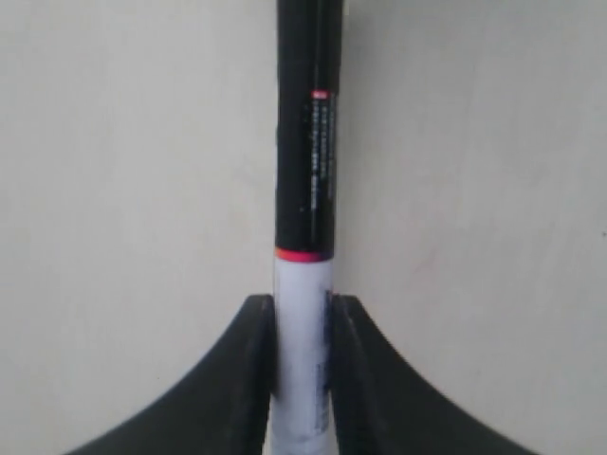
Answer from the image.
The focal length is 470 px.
the spot at [149, 378] vs the marker at pixel [306, 142] nearer camera = marker at pixel [306, 142]
the spot at [29, 183] camera range (centimetres) = 19.5
the spot at [557, 145] distance to camera (centimetres) = 11.0
the spot at [419, 336] distance to camera (centimetres) = 13.8
the spot at [215, 71] camera distance (centimetres) = 14.4
viewer distance to the spot at [37, 318] (centimetres) = 21.7
depth at the spot at [318, 85] (centimetres) = 9.6
